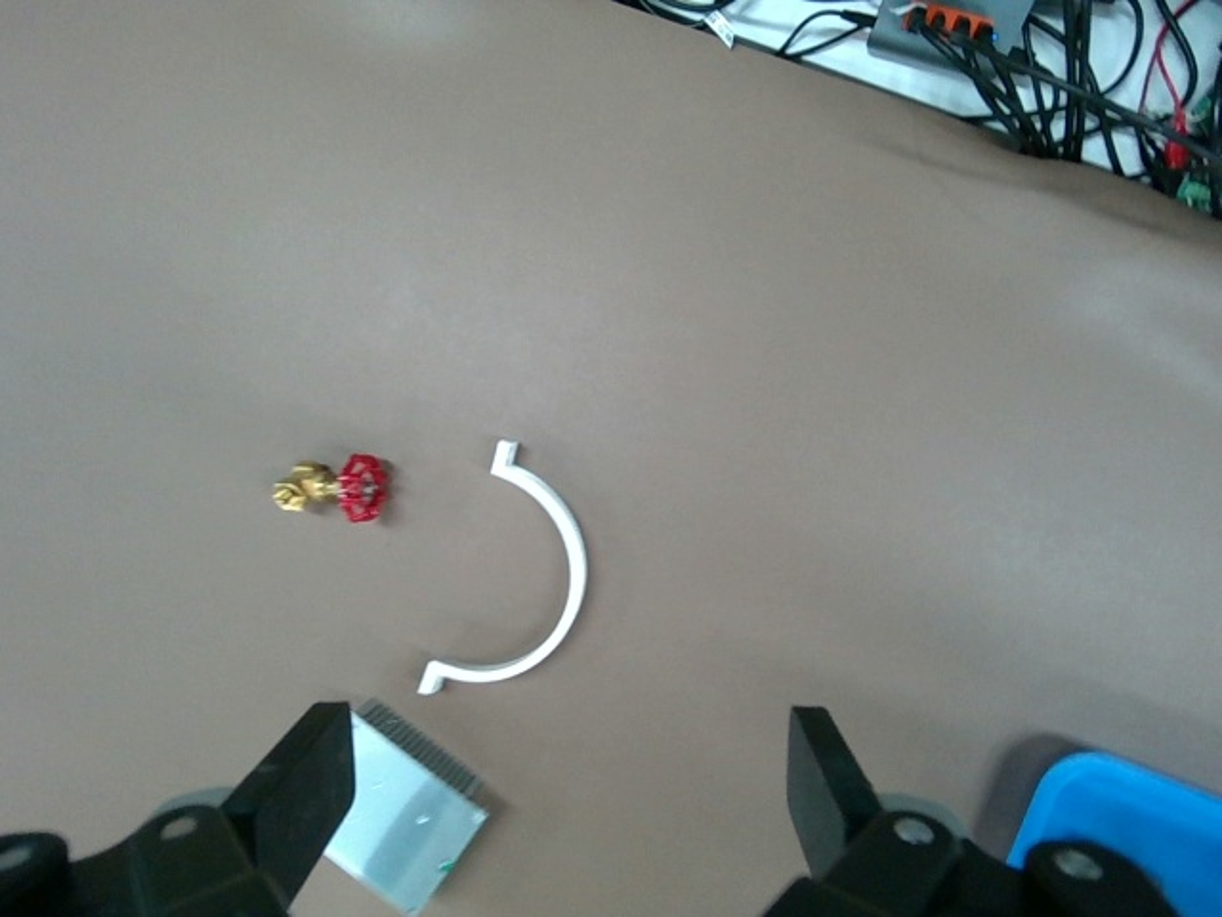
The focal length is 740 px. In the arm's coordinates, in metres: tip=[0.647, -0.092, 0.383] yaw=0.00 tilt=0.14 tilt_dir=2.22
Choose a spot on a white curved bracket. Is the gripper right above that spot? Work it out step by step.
White curved bracket: pixel (440, 669)
Going straight down, the gripper lands at: (649, 561)
Offset right in the image ≈ -0.155 m
Offset up in the image ≈ -0.076 m
Image right, in the arm's axes = (cos(yaw), sin(yaw)) = (cos(0.00), sin(0.00)) = (1.000, 0.000)
Image up, in the arm's axes = (-sin(yaw), cos(yaw)) = (0.000, 1.000)
Move = offset right × image right + offset up × image up = -0.155 × (1.000, 0.000) + (-0.076) × (0.000, 1.000) = (-0.155, -0.076) m
Goal = tip + move = (0.647, -0.092) + (-0.155, -0.076) = (0.492, -0.168) m
Length of the move = √((-0.155)² + (-0.076)²) = 0.173 m
Lined up (within 0.02 m)? 0.173 ≥ 0.02, so no
